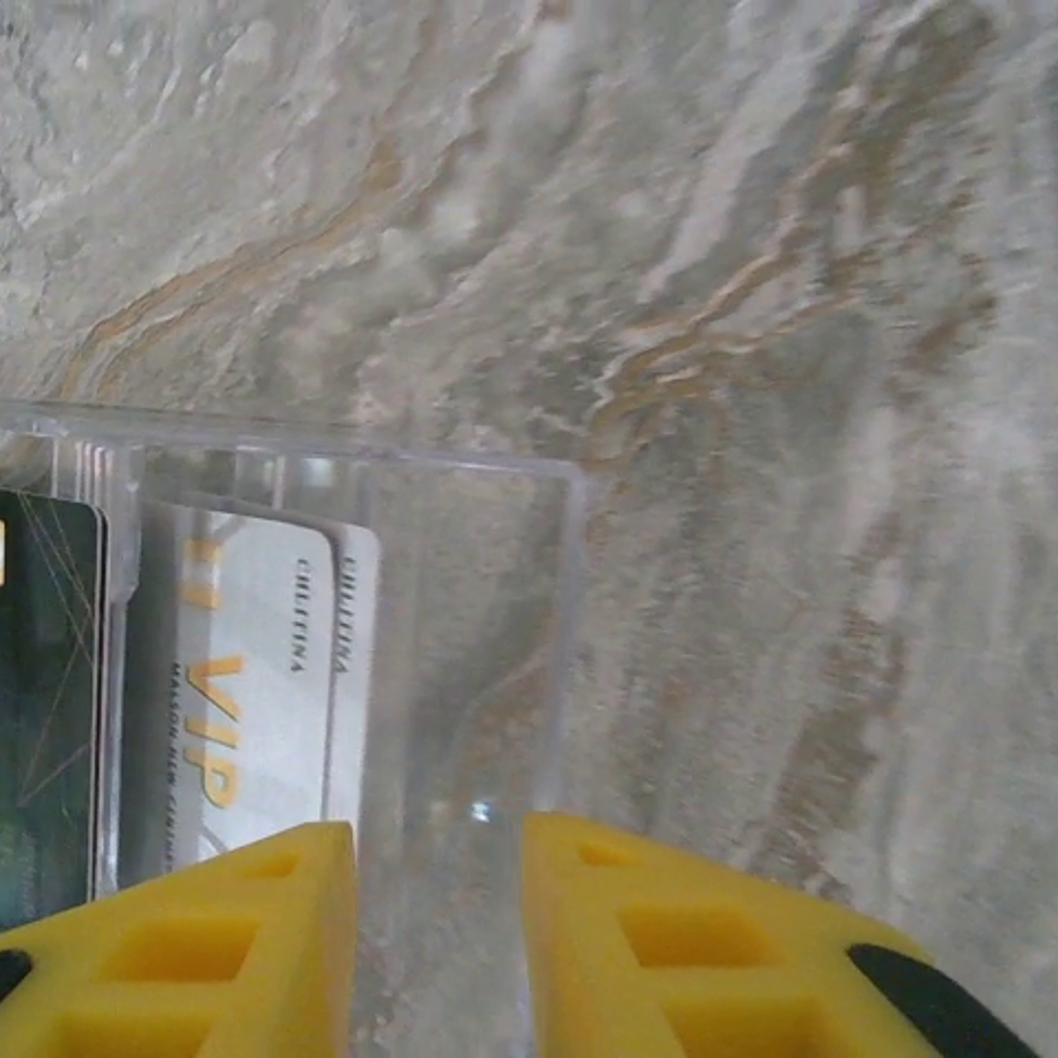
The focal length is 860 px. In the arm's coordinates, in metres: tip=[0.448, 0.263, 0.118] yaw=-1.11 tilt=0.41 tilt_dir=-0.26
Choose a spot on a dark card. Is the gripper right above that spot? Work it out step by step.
Dark card: pixel (9, 560)
Where the gripper would land: (361, 724)
Error right in the image ≈ -0.052 m
Error up in the image ≈ 0.025 m
Image right, in the arm's axes = (cos(yaw), sin(yaw)) = (cos(-1.11), sin(-1.11)) = (0.445, -0.896)
Image up, in the arm's axes = (-sin(yaw), cos(yaw)) = (0.896, 0.445)
Move = error right × image right + error up × image up = -0.052 × (0.445, -0.896) + 0.025 × (0.896, 0.445) = (-0.001, 0.058) m
Target = tip + move = (0.448, 0.263) + (-0.001, 0.058) = (0.447, 0.321) m
Distance to move = √((-0.001)² + 0.058²) = 0.058 m
Lined up (within 0.02 m)? 0.058 ≥ 0.02, so no
